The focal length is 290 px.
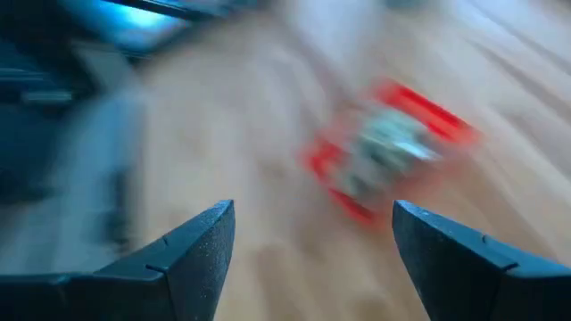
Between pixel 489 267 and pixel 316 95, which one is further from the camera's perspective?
pixel 316 95

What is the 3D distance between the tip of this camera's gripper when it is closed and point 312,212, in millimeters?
260

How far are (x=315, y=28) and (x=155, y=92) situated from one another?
0.34 meters

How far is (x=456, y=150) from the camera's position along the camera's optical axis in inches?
13.31

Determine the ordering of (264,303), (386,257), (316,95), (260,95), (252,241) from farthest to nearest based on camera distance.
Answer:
(260,95)
(316,95)
(252,241)
(264,303)
(386,257)

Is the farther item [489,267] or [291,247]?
[291,247]

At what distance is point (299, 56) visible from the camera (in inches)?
19.42

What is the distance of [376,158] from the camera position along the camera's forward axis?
0.33 meters

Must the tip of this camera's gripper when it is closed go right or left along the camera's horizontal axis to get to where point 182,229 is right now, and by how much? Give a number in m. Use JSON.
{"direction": "left", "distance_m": 0.041}

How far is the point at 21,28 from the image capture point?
57.8 centimetres

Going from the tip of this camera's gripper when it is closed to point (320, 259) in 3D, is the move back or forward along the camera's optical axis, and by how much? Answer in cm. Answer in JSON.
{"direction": "forward", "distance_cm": 22.7}

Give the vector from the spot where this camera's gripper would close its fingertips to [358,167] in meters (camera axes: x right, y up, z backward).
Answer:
(0.067, 0.012, -0.227)

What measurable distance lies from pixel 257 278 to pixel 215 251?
291 mm

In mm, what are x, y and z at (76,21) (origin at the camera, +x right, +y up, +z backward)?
(-462, 300, -617)

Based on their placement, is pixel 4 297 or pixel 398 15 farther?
pixel 398 15

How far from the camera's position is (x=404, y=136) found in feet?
1.06

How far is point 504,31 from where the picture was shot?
0.38 m

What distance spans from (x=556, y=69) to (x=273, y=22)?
1.439ft

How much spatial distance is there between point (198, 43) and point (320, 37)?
27.5 centimetres

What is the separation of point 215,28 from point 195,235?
629 mm

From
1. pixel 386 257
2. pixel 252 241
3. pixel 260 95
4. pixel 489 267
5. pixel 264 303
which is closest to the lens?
pixel 489 267

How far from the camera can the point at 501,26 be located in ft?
1.27

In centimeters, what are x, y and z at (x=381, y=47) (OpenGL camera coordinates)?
(13.7, 17.3, -44.1)

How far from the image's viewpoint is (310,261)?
33.9 cm

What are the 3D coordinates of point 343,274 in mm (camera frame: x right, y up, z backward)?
(57, -125, -321)

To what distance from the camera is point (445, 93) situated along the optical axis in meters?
0.37

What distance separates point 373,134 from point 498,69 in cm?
19.3
